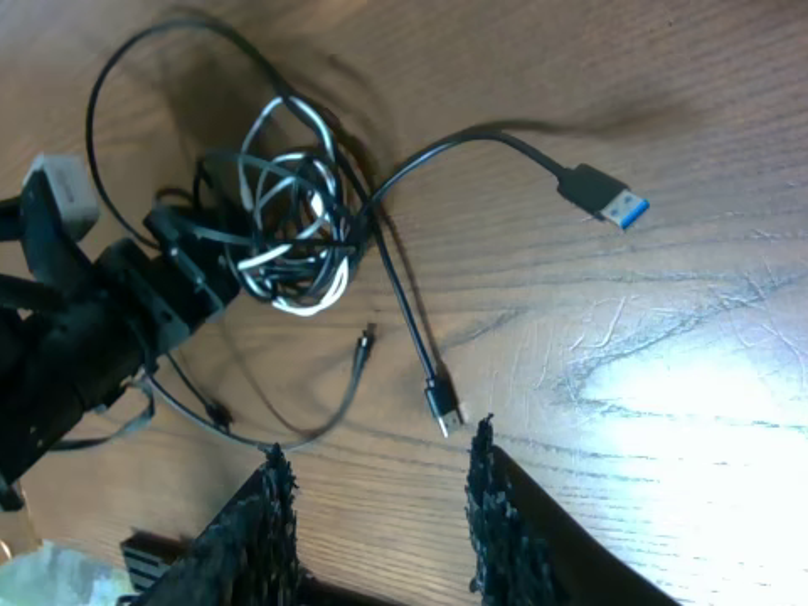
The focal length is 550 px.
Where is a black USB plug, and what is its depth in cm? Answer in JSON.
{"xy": [590, 187], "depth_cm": 24.3}
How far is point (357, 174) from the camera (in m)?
0.32
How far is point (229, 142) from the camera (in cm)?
38.5
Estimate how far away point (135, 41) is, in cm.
42.6
